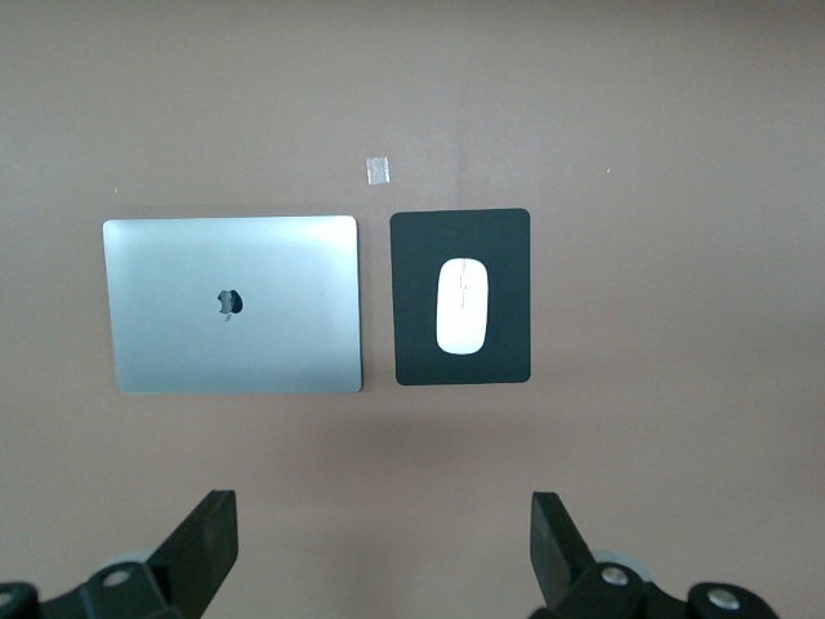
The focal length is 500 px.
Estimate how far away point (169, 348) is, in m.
0.605
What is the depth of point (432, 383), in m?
0.609
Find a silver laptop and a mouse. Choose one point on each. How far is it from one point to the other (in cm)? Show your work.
Silver laptop: at (227, 306), depth: about 59.4 cm
Mouse: at (462, 277), depth: about 59.0 cm
Difference in the image plane: about 28.1 cm
Depth difference = 59.4 - 59.0 = 0.4 cm
Total distance = sqrt(difference in the image plane^2 + depth difference^2) = sqrt(28.1^2 + 0.4^2) = 28.1 cm
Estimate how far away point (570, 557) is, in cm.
11.3
